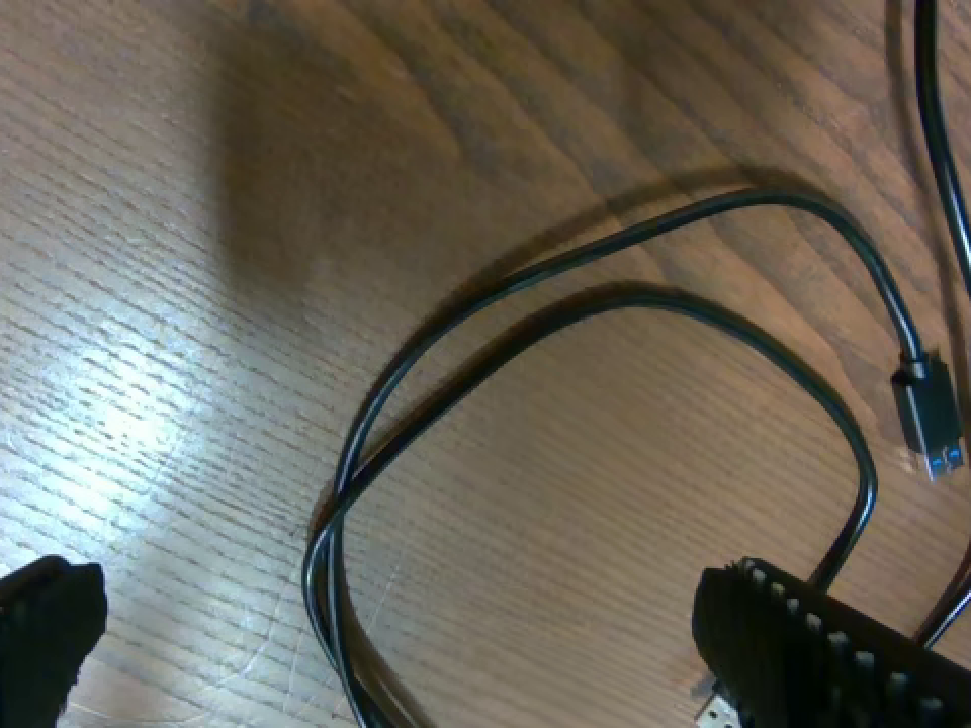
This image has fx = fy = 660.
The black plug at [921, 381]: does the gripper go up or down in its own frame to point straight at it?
To aim directly at the black plug at [921, 381], the end effector must shift, in its own frame, down.
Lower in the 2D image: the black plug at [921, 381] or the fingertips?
The fingertips are lower in the 2D image.
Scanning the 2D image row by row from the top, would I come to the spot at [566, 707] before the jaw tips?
No.
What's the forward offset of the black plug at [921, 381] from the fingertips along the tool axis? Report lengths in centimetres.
10.8cm from the fingertips.
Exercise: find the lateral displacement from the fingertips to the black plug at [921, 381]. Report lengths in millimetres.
For the black plug at [921, 381]: 161mm to the right.
